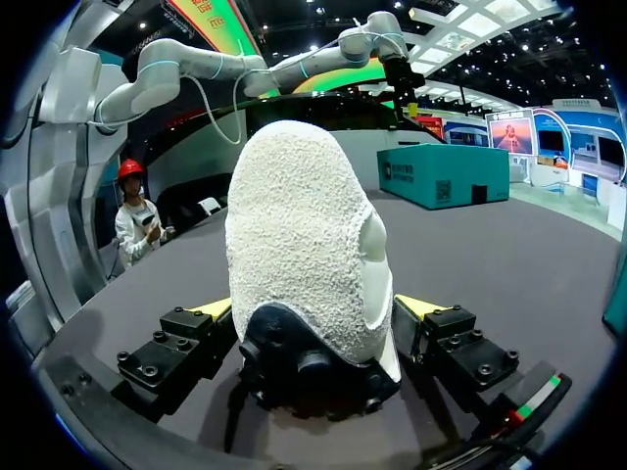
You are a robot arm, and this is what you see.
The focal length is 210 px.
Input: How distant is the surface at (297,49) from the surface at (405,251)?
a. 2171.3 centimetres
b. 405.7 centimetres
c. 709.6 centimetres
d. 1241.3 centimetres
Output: c
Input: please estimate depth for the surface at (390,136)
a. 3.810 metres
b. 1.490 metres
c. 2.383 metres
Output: c
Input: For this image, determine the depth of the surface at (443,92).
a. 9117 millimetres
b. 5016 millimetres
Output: b
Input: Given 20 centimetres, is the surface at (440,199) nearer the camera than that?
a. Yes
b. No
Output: b
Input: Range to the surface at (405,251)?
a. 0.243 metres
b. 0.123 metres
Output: a
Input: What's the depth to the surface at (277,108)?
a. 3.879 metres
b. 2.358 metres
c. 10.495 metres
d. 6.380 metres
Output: b
